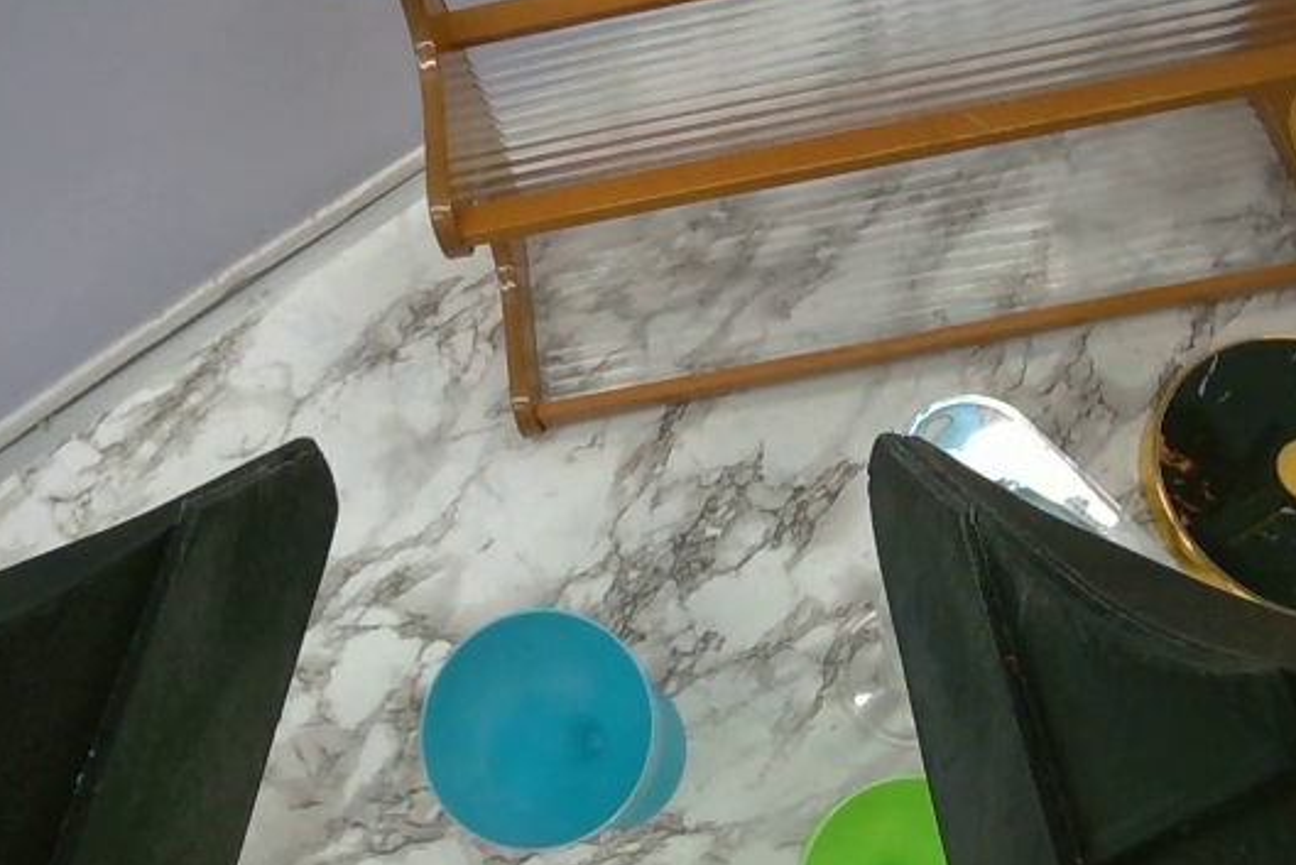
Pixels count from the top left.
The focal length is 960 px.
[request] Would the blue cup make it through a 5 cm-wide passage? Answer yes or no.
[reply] no
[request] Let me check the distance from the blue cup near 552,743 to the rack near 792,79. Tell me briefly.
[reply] Close to 45.2 cm.
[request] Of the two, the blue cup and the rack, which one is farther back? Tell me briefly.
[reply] The rack is the more distant one.
